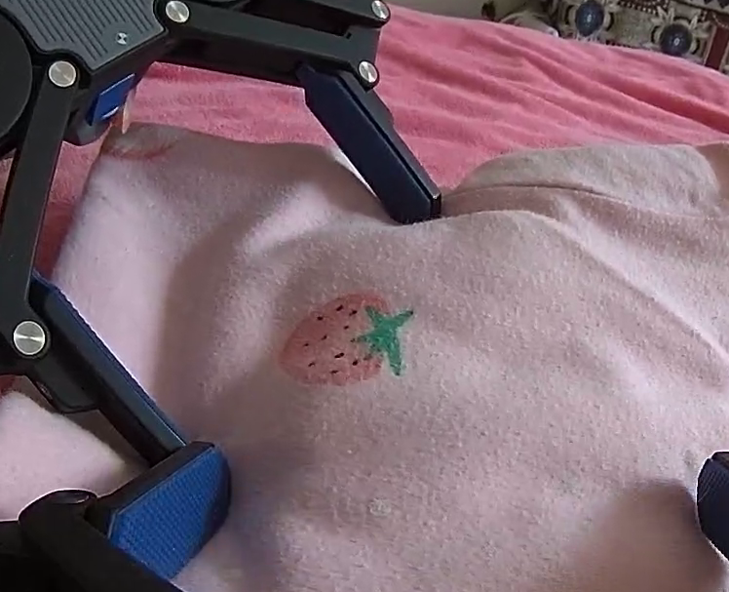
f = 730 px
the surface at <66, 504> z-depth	10 cm
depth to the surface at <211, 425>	16 cm
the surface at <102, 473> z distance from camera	15 cm
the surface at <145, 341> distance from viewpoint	18 cm
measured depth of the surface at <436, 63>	42 cm
